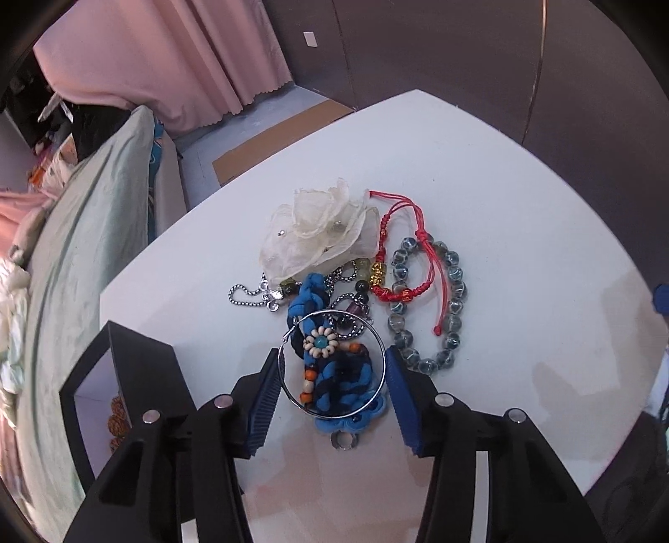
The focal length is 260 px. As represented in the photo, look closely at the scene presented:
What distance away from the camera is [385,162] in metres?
0.180

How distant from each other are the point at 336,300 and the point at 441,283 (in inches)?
2.34

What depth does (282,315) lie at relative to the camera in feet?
0.486

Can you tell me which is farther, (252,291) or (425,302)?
(252,291)

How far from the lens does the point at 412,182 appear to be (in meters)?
0.167

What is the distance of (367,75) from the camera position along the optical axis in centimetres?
72.4

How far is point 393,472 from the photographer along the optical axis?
0.327ft

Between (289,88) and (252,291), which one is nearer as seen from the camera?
(252,291)

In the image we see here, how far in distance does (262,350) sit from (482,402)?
0.405 ft

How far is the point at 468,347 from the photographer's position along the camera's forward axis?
0.384 ft

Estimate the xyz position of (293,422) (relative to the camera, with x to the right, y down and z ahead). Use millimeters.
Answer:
(-22, 72, 121)

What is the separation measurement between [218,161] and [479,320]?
1.300m

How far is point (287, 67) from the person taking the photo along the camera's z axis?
1.100m

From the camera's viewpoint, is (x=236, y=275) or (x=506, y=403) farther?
(x=236, y=275)

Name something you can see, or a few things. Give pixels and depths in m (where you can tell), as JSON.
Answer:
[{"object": "silver chain", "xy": [247, 293]}, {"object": "thin silver hoop", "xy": [383, 376]}, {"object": "cream fabric flower", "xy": [322, 234], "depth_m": 0.127}, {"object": "white table", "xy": [523, 201], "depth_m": 0.140}, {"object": "grey-blue bead bracelet", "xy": [454, 301]}, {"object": "red cord bracelet", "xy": [397, 259]}]

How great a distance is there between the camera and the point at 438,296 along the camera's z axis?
0.434 feet

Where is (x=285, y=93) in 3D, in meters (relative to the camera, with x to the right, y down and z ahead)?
(-0.309, -1.208, 1.257)

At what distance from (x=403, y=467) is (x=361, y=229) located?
0.125 m
